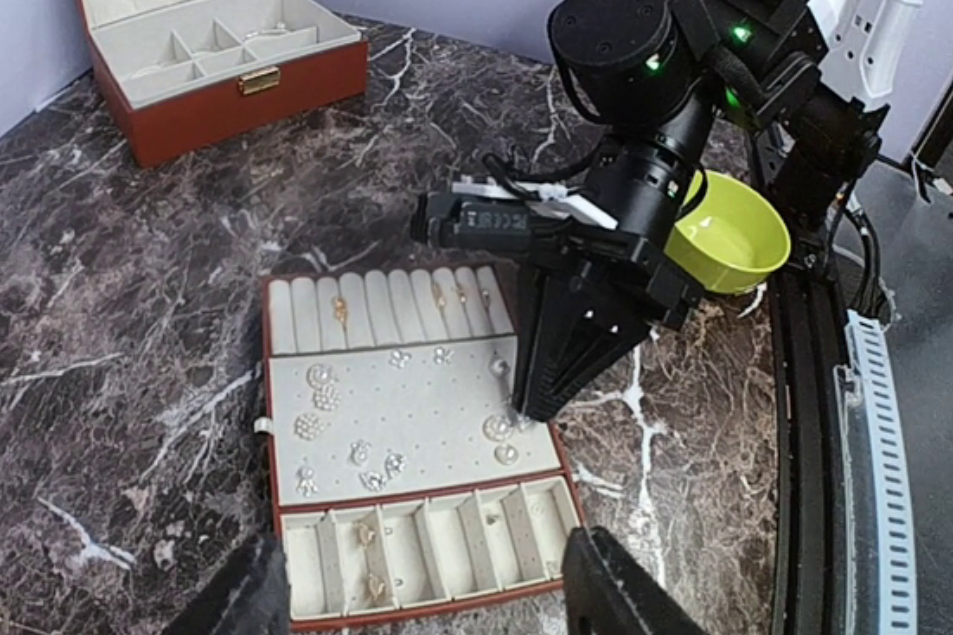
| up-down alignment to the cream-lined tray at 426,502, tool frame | 14 cm down. |
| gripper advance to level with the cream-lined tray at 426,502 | 14 cm. |
